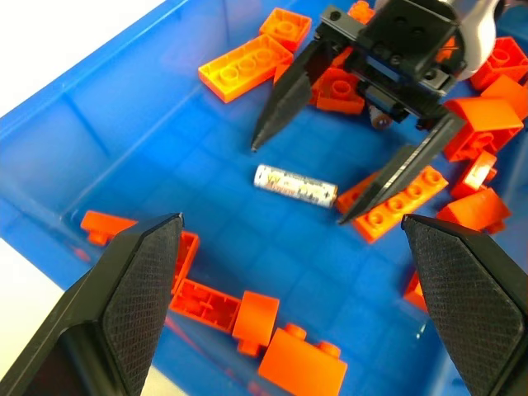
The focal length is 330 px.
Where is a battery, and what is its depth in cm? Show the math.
Pixel: (319, 193)
Edges: (256, 174), (336, 197)
Apparent size = √((336 - 256)² + (197 - 174)²) = 83 px
Physical size ≈ 4.8 cm
Distance from the camera = focal length × physical size / apparent size = 330 × 4.8 / 83 = 19.1 cm
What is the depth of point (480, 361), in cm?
6.7
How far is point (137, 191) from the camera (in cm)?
19.5
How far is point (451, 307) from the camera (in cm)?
7.7
